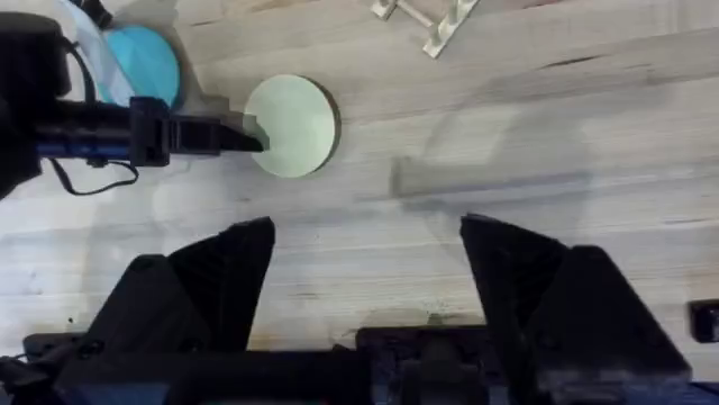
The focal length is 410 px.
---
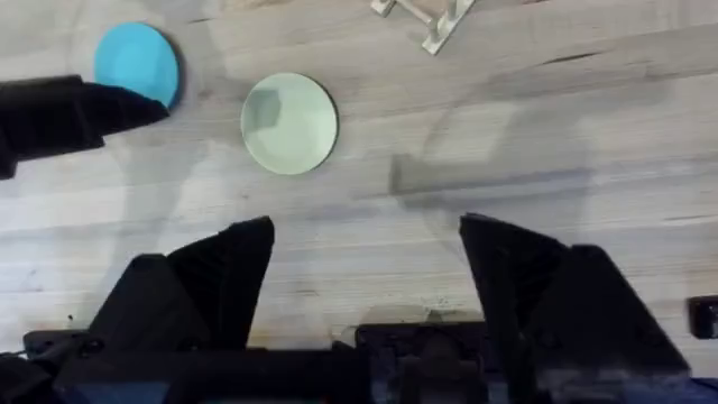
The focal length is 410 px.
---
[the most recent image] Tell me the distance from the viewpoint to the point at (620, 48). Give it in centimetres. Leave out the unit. 39.6
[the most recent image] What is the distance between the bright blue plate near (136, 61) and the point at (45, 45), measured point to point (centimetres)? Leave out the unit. 13.5
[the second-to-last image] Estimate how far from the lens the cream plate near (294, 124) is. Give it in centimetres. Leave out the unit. 46.3
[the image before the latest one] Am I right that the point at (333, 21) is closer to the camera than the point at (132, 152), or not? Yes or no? no
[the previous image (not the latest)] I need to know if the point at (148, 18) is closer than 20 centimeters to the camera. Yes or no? no
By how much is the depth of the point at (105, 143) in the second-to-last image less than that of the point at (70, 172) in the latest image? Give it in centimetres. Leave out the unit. 15.5
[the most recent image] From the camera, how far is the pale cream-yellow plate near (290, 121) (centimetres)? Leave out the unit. 47.2
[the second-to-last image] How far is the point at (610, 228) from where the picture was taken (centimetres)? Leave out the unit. 42.3
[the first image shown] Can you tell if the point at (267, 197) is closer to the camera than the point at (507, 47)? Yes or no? no
